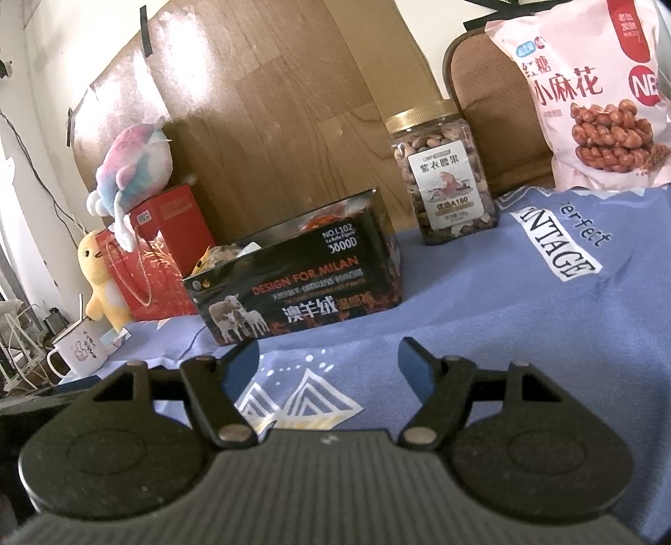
How far does pixel 358,54 sit from pixel 515,173? Give it in cm. Roughly is fine. -> Estimated: 26 cm.
I wonder if pixel 186,206 is further away from the camera than pixel 515,177. -> Yes.
Figure out the depth difference between pixel 292,175 and the closer pixel 463,114
Give it in cm. Roughly is fine. -> It's 11 cm farther away.
From where this photo was taken, how far away is pixel 358,54? Give it in cm. Roughly is fine. -> Roughly 34 cm.
what depth is pixel 397,60 at
Give it in cm. Roughly is fine. -> Its depth is about 34 cm.
